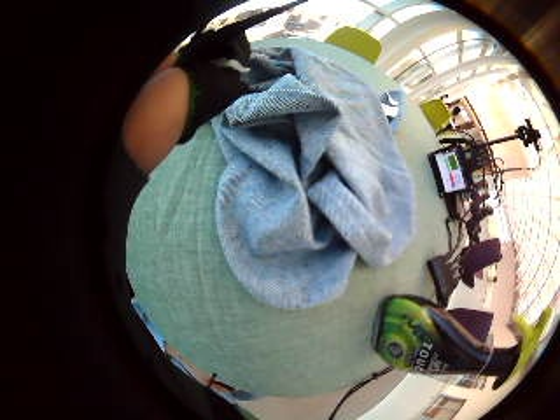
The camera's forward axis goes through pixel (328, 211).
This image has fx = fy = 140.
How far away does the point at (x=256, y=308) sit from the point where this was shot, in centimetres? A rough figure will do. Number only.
11
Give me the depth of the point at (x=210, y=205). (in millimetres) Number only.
103
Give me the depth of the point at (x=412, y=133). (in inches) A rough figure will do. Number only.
12
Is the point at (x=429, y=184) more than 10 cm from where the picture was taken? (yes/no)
yes
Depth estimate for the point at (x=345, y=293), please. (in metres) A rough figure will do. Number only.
0.15
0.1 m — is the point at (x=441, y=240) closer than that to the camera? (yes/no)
no
